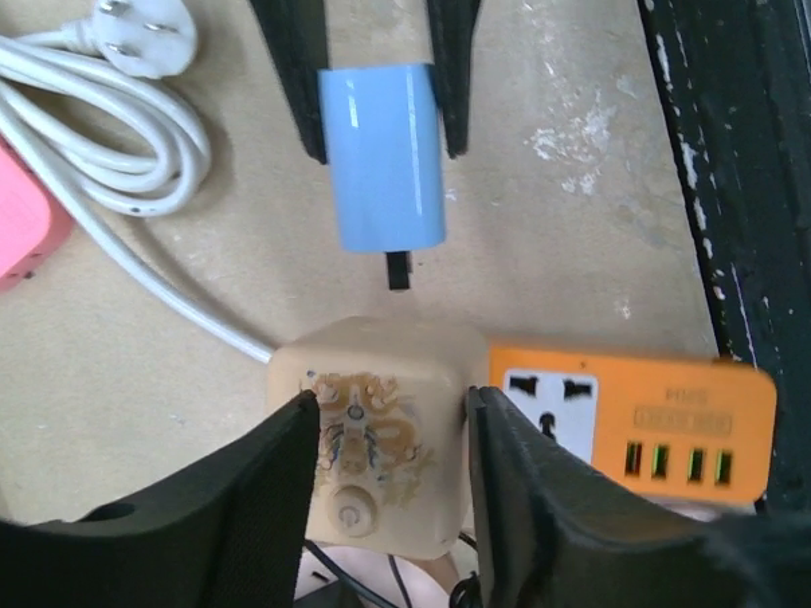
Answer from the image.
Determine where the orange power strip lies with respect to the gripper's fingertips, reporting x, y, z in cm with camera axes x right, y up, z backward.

(9.8, -2.1, -7.6)

